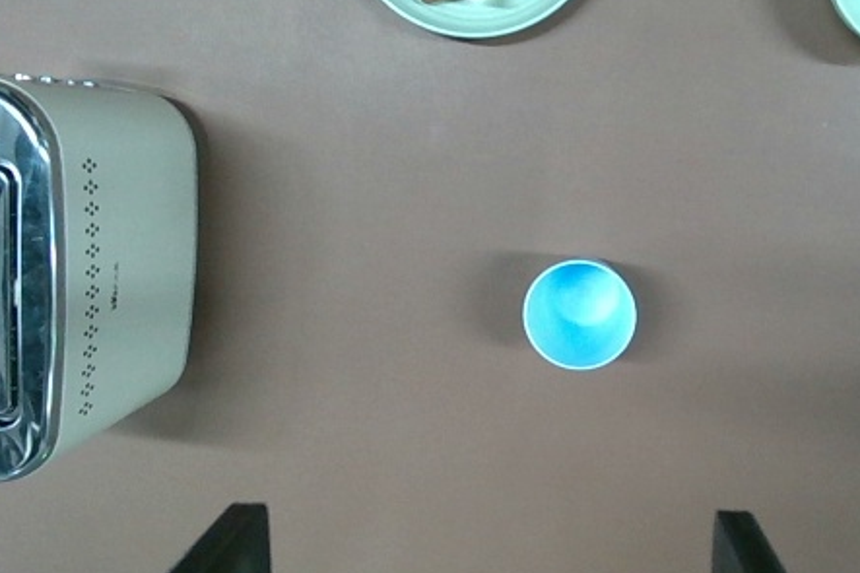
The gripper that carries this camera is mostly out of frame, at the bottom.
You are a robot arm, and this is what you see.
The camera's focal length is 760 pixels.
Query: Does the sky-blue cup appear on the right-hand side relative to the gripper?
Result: yes
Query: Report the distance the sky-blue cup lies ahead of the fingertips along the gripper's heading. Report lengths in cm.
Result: 43.3 centimeters
